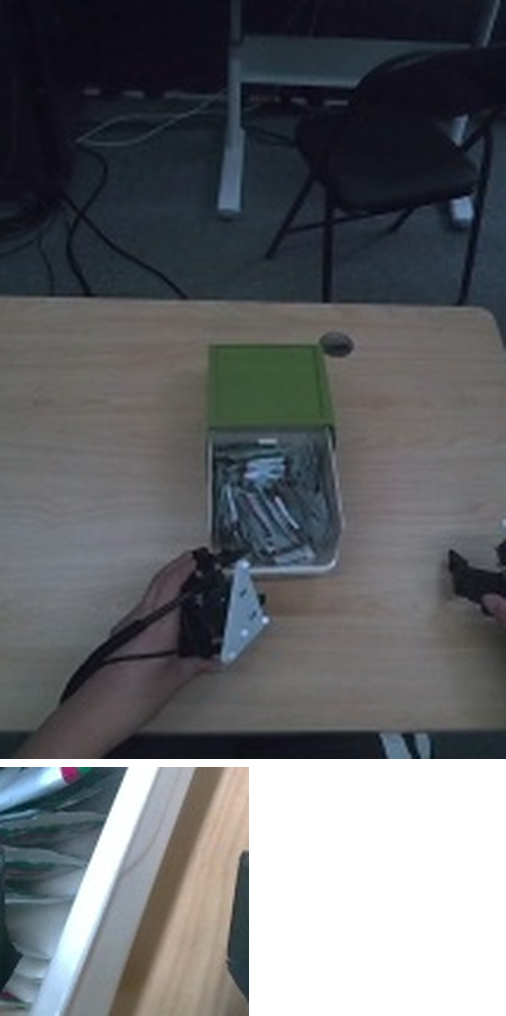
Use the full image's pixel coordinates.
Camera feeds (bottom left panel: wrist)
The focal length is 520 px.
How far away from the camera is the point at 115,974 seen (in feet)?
0.37

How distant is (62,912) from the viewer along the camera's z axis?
0.17 metres

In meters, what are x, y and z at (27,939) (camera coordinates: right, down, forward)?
(-0.032, 0.015, 0.165)

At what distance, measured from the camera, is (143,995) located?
147mm

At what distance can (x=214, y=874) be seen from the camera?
0.15 meters

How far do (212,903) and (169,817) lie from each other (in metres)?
0.04

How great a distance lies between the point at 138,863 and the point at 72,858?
5.4cm

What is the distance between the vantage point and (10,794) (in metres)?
0.14

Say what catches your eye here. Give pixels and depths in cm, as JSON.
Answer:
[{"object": "white tray", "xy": [141, 829], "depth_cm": 10.7}]

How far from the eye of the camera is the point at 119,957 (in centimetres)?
11.3

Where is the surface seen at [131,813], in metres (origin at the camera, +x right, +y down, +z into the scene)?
(0.001, -0.016, 0.104)

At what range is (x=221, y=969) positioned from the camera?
0.463 ft

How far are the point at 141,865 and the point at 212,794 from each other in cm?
6.3

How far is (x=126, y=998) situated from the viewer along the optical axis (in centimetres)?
14.9

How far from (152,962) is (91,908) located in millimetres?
56
